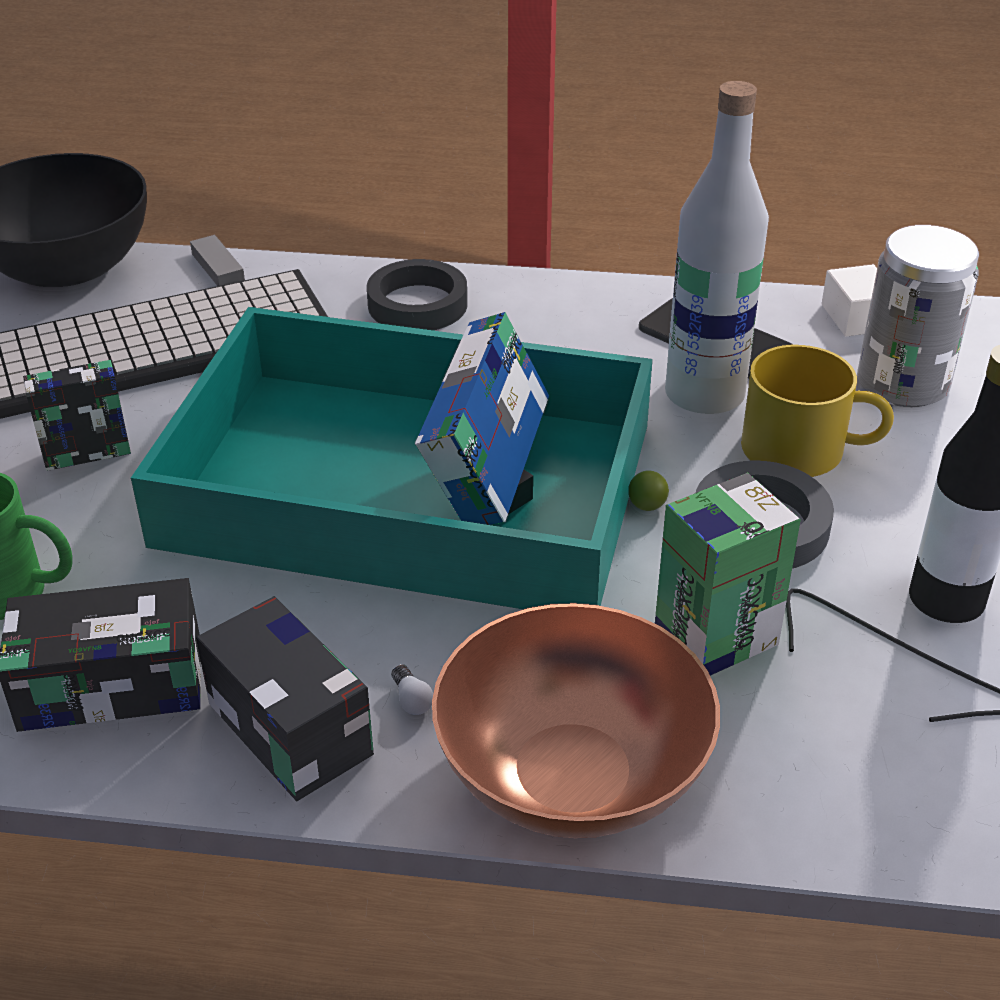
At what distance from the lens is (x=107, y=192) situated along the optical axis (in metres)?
1.566

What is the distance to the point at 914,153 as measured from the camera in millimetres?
3178

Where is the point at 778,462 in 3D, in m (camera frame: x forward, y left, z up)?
(1.252, -0.244, 0.033)

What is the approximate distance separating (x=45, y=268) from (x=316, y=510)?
0.508 metres

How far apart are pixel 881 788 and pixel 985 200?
7.574 feet

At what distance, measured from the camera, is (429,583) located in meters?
1.138

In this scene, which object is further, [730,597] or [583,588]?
[583,588]

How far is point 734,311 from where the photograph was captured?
4.135ft

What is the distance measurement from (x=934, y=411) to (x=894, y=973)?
2.243 feet

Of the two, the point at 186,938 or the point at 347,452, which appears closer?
the point at 347,452

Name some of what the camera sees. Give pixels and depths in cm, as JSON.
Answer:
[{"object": "box", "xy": [77, 414], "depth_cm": 124.1}, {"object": "ball", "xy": [648, 490], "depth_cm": 120.0}]

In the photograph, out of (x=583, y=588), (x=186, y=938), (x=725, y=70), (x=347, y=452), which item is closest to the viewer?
(x=583, y=588)

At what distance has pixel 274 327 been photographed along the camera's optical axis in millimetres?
1331

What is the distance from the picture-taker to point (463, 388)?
3.786 ft

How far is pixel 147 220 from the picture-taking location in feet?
9.694

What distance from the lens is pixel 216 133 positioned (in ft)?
10.706

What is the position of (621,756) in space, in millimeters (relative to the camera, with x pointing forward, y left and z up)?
(1012, -86, -181)

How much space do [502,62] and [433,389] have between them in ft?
8.002
